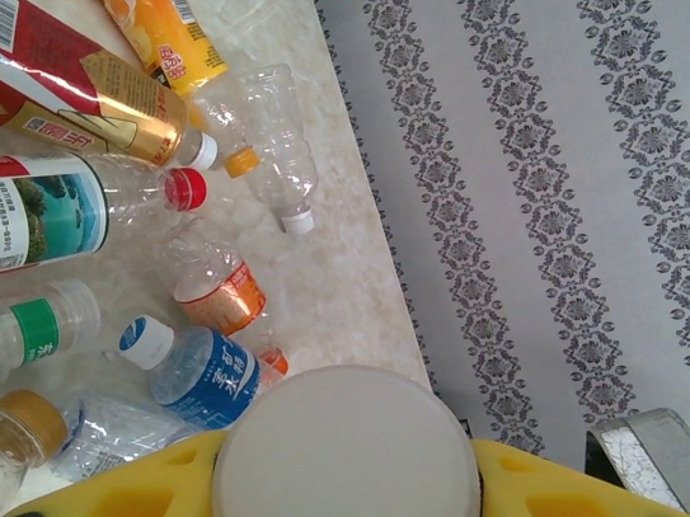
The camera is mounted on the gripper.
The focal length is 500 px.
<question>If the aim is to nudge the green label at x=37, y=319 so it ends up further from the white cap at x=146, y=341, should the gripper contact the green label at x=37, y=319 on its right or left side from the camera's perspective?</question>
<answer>right</answer>
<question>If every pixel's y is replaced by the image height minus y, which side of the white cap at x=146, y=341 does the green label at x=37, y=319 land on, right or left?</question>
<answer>left</answer>
